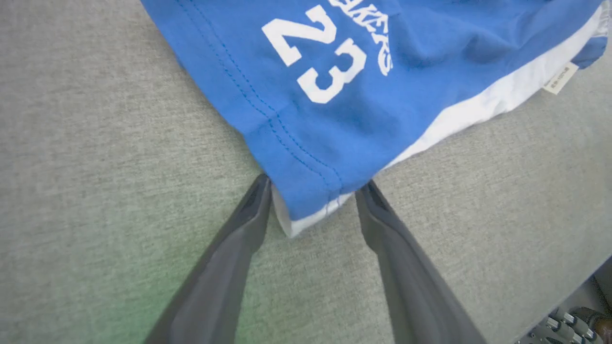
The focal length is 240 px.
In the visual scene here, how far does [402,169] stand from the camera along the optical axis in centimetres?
11.9

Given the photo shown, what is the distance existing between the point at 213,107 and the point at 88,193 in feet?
0.186

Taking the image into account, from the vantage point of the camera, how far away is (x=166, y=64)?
0.336 ft

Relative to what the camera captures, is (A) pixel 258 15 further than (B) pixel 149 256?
Yes

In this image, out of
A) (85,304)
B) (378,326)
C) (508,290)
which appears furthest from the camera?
(508,290)

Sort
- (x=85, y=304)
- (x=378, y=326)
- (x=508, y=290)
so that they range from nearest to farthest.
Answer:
1. (x=85, y=304)
2. (x=378, y=326)
3. (x=508, y=290)

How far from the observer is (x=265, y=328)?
0.086 meters

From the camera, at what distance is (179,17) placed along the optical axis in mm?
99

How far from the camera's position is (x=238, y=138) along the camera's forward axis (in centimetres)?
10.1

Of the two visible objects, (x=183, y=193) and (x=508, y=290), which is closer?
(x=183, y=193)

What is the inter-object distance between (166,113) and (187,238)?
52 millimetres

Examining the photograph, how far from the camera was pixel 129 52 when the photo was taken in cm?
10.0

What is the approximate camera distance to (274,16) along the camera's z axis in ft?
0.336

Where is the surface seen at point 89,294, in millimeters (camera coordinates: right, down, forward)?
(-73, 45, 75)

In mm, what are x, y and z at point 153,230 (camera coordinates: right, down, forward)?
(-56, 25, 84)

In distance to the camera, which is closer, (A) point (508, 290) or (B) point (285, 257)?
(B) point (285, 257)

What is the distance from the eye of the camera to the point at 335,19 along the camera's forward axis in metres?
0.106

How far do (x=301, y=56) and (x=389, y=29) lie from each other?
0.049 m

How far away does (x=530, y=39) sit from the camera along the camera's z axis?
0.142 m

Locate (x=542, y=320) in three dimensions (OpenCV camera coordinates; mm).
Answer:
(133, 89, 119)

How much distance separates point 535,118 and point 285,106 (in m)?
0.184

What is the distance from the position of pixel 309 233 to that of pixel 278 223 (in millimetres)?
14

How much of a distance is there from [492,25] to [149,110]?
0.646 ft
